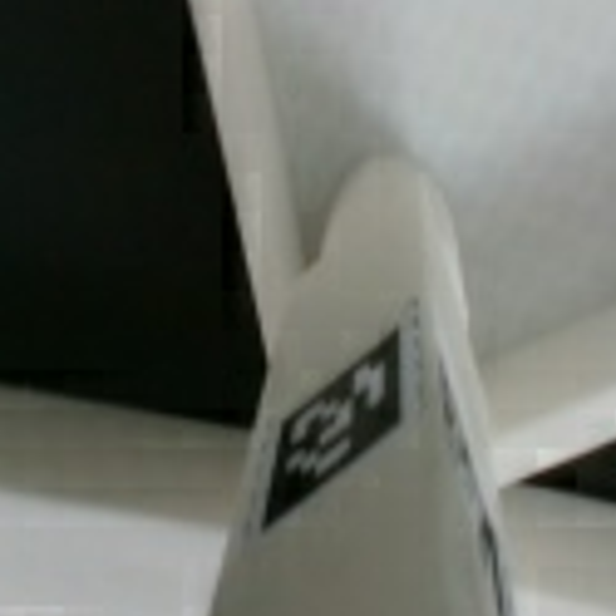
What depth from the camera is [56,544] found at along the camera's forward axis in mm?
180

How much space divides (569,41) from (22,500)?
0.443 feet

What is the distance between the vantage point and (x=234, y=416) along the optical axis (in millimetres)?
198

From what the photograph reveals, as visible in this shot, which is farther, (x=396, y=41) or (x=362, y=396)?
(x=396, y=41)

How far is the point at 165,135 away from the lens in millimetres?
186

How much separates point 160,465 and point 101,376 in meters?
0.022

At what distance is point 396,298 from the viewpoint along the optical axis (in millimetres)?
113

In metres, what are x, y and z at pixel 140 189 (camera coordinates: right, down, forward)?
(-0.039, -0.016, 0.190)

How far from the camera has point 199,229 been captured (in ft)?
0.622

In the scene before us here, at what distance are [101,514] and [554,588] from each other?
101 millimetres

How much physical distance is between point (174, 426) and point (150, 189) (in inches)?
1.33

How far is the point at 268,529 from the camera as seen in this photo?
3.84 inches

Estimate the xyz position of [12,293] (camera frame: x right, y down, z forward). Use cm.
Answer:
(-7.1, -0.2, 19.9)

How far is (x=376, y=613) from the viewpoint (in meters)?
0.075

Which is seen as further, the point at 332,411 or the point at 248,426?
the point at 248,426

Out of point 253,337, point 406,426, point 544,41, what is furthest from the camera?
point 253,337

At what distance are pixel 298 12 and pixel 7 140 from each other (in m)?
0.071

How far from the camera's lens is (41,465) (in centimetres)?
18.8

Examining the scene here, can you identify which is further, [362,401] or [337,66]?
[337,66]

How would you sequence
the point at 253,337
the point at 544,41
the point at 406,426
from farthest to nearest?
the point at 253,337, the point at 544,41, the point at 406,426

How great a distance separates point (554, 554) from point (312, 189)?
0.074 m

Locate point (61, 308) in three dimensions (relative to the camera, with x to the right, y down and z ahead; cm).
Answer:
(-6.0, 0.0, 19.8)

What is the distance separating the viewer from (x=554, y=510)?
0.605ft
